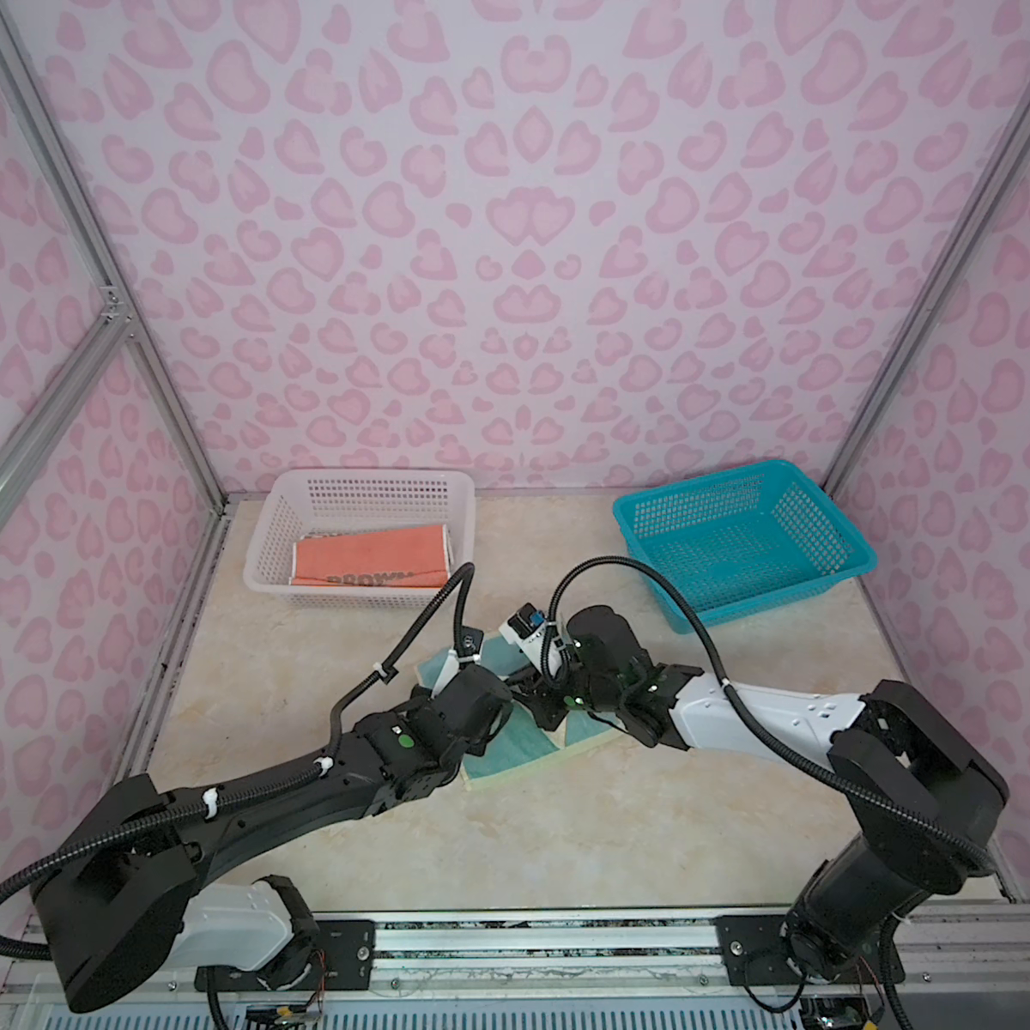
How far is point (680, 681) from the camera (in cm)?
66.7
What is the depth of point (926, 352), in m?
1.00
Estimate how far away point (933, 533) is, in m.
1.00
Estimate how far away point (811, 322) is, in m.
1.00
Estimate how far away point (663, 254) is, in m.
0.93
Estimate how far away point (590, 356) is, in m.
1.05
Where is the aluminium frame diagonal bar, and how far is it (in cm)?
(110, 324), 90.8 cm
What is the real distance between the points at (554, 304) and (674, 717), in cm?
65.1
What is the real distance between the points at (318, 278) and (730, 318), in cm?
63.0
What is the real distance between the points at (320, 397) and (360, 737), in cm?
70.0
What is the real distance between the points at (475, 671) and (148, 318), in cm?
76.8
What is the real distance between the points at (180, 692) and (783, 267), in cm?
111.0
